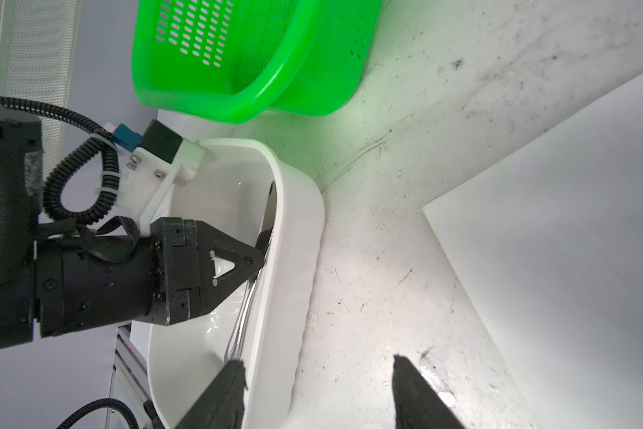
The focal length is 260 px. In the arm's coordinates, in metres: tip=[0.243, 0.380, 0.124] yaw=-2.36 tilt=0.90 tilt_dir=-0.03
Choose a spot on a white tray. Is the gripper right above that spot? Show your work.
White tray: at (296, 244)
Spot straight below the gripper: (416, 320)
Gap right in the image: about -0.062 m
Gap up in the image: about 0.047 m
Image right, in the arm's axes = (cos(yaw), sin(yaw)) = (cos(-2.36), sin(-2.36)) = (-0.710, -0.704)
Image up, in the arm's axes = (-sin(yaw), cos(yaw)) = (0.704, -0.710)
Move = gap right * image right + gap up * image up = -0.062 * (-0.710, -0.704) + 0.047 * (0.704, -0.710) = (0.077, 0.010) m
Target = tip + move = (0.243, 0.380) + (0.077, 0.010) = (0.320, 0.390) m
Distance to move = sqrt(0.077^2 + 0.010^2) = 0.078 m
Lined up (within 0.02 m)? 0.078 >= 0.02, so no
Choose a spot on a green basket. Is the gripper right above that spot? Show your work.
Green basket: at (228, 110)
Spot straight below the gripper: (416, 320)
Gap right in the image: about -0.065 m
Gap up in the image: about 0.118 m
Image right, in the arm's axes = (cos(yaw), sin(yaw)) = (cos(-2.36), sin(-2.36)) = (-0.710, -0.704)
Image up, in the arm's axes = (-sin(yaw), cos(yaw)) = (0.704, -0.710)
Move = gap right * image right + gap up * image up = -0.065 * (-0.710, -0.704) + 0.118 * (0.704, -0.710) = (0.129, -0.038) m
Target = tip + move = (0.243, 0.380) + (0.129, -0.038) = (0.372, 0.342) m
Distance to move = sqrt(0.129^2 + (-0.038)^2) = 0.134 m
Lined up (within 0.02 m)? 0.134 >= 0.02, so no
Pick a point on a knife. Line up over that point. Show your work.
Knife: at (245, 314)
Spot straight below the gripper: (416, 320)
Gap right in the image: about -0.175 m
Gap up in the image: about -0.016 m, ignoring height (the point only appears above the landing spot because of the viewpoint)
Image right, in the arm's axes = (cos(yaw), sin(yaw)) = (cos(-2.36), sin(-2.36)) = (-0.710, -0.704)
Image up, in the arm's axes = (-sin(yaw), cos(yaw)) = (0.704, -0.710)
Move = gap right * image right + gap up * image up = -0.175 * (-0.710, -0.704) + (-0.016) * (0.704, -0.710) = (0.113, 0.135) m
Target = tip + move = (0.243, 0.380) + (0.113, 0.135) = (0.356, 0.515) m
Distance to move = sqrt(0.113^2 + 0.135^2) = 0.176 m
Already lined up (within 0.02 m)? 0.176 >= 0.02, so no
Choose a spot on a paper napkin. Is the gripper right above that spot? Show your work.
Paper napkin: at (574, 236)
Spot straight below the gripper: (416, 320)
Gap right in the image: about 0.079 m
Gap up in the image: about 0.047 m
Image right, in the arm's axes = (cos(yaw), sin(yaw)) = (cos(-2.36), sin(-2.36)) = (-0.710, -0.704)
Image up, in the arm's axes = (-sin(yaw), cos(yaw)) = (0.704, -0.710)
Move = gap right * image right + gap up * image up = 0.079 * (-0.710, -0.704) + 0.047 * (0.704, -0.710) = (-0.023, -0.089) m
Target = tip + move = (0.243, 0.380) + (-0.023, -0.089) = (0.220, 0.291) m
Distance to move = sqrt((-0.023)^2 + (-0.089)^2) = 0.092 m
Lined up (within 0.02 m)? 0.092 >= 0.02, so no
